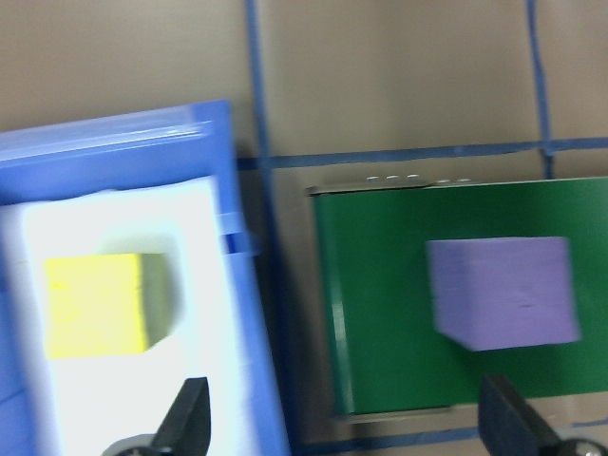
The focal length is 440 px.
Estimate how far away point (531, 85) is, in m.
0.371
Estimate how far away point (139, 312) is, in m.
0.269
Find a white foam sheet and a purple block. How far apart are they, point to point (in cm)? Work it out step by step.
White foam sheet: pixel (96, 401), depth ~ 31.3 cm
Purple block: pixel (503, 294), depth ~ 25.5 cm
Gap across the image ~ 27.8 cm
Depth gap = 31.3 - 25.5 = 5.8 cm
Distance = sqrt(gap across the image**2 + depth gap**2) = sqrt(27.8**2 + 5.8**2) = 28.4 cm
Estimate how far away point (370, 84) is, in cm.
36.5
